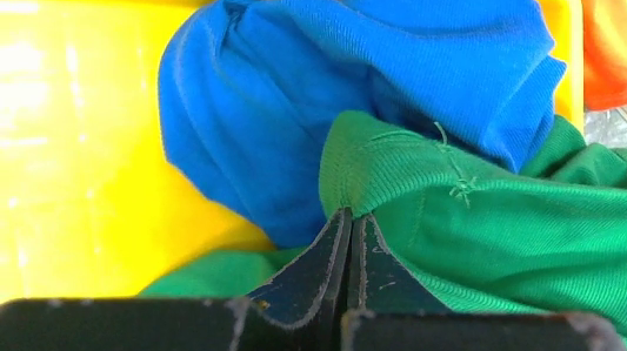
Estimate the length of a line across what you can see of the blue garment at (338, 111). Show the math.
Actual span ≈ 18.9 cm
Edge pixels: (161, 132), (555, 87)
Span in the image = √((555 - 161)² + (132 - 87)²) = 397 px
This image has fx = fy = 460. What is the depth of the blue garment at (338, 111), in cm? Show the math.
Depth = focal length · actual span / span in the image = 460 · 18.9 / 397 = 21.9 cm
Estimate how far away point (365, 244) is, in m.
0.110
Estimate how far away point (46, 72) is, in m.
0.192
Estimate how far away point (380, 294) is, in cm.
8.2
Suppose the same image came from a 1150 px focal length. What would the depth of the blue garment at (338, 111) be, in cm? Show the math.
Depth = focal length · actual span / span in the image = 1150 · 18.9 / 397 = 54.7 cm
